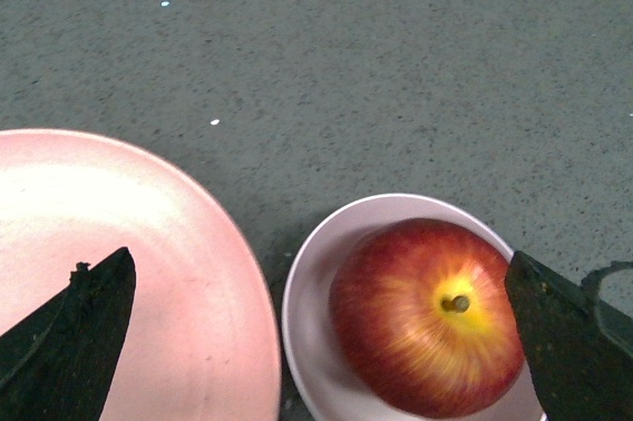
Question: To slide the plate at [20, 205] away from the centre of the photo, which side of it should you push on, left or right?
Answer: right

Question: If the wrist camera were remounted upside down, on which side of the gripper would the apple show up in its photos, left or right?
Answer: left

Question: To approach the apple from its side facing away from the gripper, should you come in from the left or right, in the camera's view?
Answer: right

